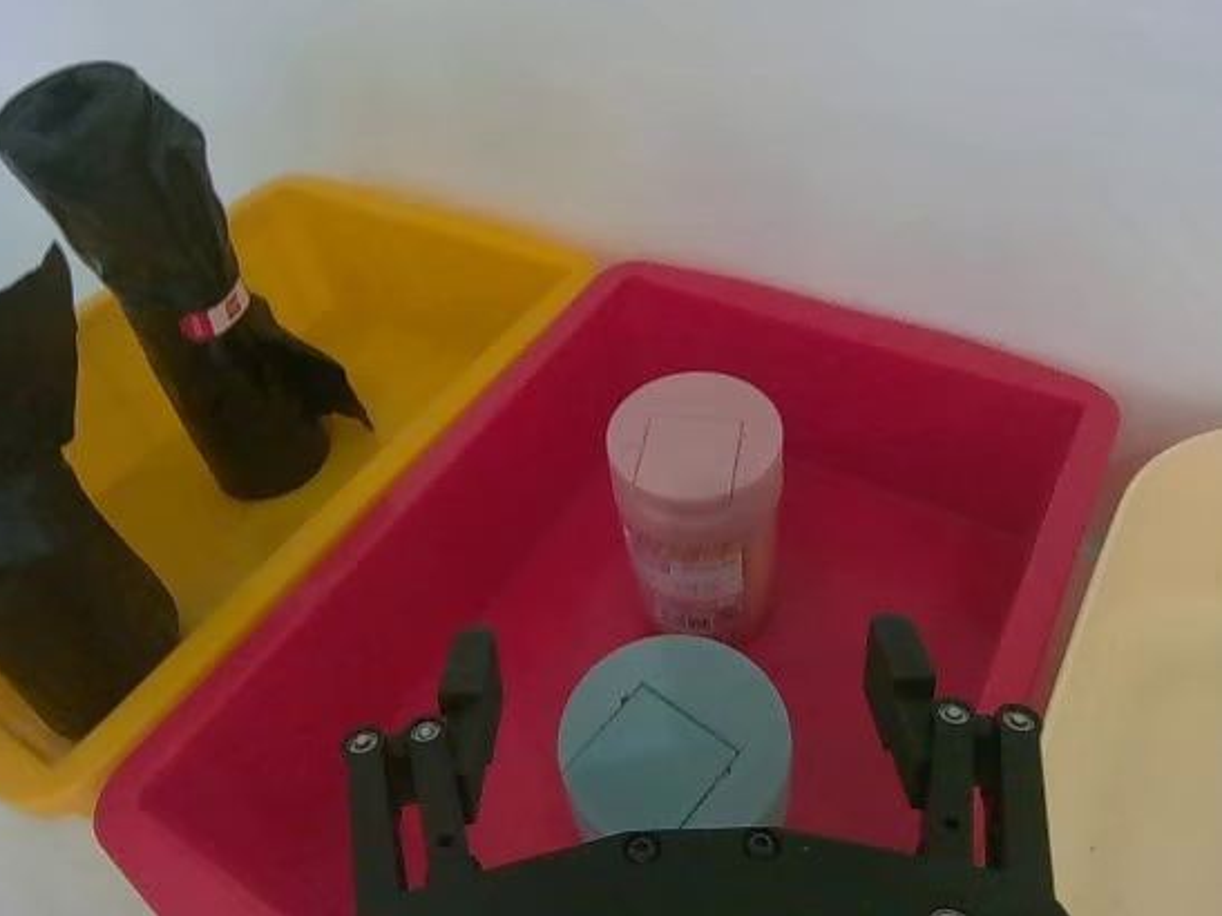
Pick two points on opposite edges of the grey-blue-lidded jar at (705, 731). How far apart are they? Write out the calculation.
Physical size ≈ 4.9 cm
Edge pixels: (560, 741), (789, 726)
Size in the image = √((789 - 560)² + (741 - 726)²) = 229 px
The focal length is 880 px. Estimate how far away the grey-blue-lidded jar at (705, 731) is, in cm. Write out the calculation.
Distance from the camera = focal length · physical size / size in the image = 880 · 4.9 / 229 = 18.8 cm
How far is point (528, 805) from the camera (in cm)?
26.2
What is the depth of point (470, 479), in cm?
27.5
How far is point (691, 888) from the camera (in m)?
0.102
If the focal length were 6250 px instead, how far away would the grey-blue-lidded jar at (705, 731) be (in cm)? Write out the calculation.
Distance from the camera = focal length · physical size / size in the image = 6250 · 4.9 / 229 = 133.7 cm
